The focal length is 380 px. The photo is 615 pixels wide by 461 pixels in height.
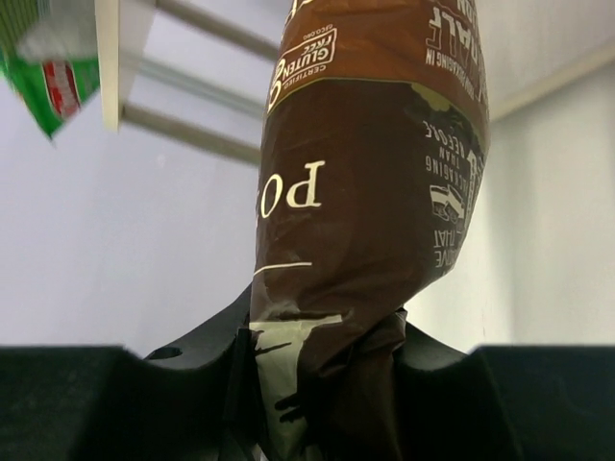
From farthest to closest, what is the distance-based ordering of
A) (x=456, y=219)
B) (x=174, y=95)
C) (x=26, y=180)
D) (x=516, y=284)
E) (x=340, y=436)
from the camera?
(x=174, y=95)
(x=26, y=180)
(x=516, y=284)
(x=456, y=219)
(x=340, y=436)

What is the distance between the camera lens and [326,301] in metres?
0.08

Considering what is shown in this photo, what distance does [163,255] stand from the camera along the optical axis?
750 mm

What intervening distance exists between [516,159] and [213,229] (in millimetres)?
617

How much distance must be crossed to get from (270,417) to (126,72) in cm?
37.0

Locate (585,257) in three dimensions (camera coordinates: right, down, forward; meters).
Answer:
(0.195, 0.017, 0.265)

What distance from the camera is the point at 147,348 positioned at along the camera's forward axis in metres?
0.71

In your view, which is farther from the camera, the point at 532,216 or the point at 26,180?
the point at 26,180

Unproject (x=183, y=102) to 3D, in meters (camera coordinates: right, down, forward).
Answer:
(-0.283, -0.292, 0.827)

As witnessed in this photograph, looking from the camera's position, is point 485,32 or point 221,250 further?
point 221,250

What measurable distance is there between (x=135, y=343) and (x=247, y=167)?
0.44 meters

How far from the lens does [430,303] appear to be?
388mm

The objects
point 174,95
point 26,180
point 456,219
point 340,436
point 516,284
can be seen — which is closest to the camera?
point 340,436

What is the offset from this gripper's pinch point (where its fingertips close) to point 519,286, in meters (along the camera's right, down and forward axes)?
(0.171, 0.023, 0.155)

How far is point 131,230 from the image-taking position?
73.0 cm

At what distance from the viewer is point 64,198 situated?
687 millimetres

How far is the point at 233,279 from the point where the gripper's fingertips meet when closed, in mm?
683

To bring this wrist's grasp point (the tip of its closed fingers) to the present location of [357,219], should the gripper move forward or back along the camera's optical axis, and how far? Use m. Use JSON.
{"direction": "back", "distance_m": 0.060}

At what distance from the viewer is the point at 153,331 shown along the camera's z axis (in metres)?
0.72

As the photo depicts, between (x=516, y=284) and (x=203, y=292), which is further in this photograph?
(x=203, y=292)

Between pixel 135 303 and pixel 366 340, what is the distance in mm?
729

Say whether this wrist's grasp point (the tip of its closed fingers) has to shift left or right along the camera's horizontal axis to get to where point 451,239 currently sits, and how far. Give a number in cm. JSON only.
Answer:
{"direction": "right", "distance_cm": 3.8}

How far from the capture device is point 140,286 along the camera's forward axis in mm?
720

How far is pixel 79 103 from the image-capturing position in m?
0.40

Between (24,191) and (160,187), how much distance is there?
0.753 ft

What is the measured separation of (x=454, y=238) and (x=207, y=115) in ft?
2.76

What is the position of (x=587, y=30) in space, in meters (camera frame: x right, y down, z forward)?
(0.175, -0.129, 0.236)
